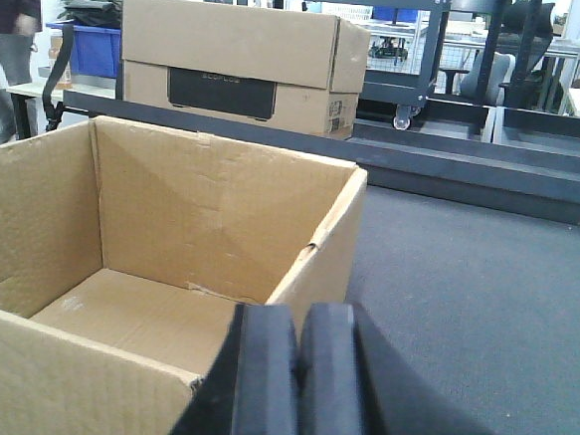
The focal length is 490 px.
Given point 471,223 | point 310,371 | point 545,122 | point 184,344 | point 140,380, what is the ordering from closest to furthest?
point 310,371 < point 140,380 < point 184,344 < point 471,223 < point 545,122

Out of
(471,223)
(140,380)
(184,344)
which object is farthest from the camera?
(471,223)

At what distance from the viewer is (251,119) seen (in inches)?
42.17

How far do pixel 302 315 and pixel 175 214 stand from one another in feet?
0.91

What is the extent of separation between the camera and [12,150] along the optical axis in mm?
451

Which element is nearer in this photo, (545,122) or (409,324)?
(409,324)

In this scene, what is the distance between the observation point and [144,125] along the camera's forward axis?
530mm

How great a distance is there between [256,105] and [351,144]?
23.4cm

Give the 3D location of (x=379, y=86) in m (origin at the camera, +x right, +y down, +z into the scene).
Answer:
(0.305, -0.448, 1.683)

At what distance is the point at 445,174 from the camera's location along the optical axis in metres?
0.93

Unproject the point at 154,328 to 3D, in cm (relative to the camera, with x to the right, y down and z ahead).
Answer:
(-14.0, 11.5, 52.0)

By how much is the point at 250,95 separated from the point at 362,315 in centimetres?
99.2

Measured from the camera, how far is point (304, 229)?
1.695ft

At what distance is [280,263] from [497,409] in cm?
25.4

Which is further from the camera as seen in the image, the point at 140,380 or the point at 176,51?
the point at 176,51

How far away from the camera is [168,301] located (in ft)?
1.86

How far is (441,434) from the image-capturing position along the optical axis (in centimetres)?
6.8

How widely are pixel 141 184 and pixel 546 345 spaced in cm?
48.9

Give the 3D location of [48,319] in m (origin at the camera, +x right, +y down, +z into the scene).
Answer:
(-0.247, 0.104, 0.518)

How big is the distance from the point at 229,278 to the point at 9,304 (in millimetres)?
216

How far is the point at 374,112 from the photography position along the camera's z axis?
1770 mm

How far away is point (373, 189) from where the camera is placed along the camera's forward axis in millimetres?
979
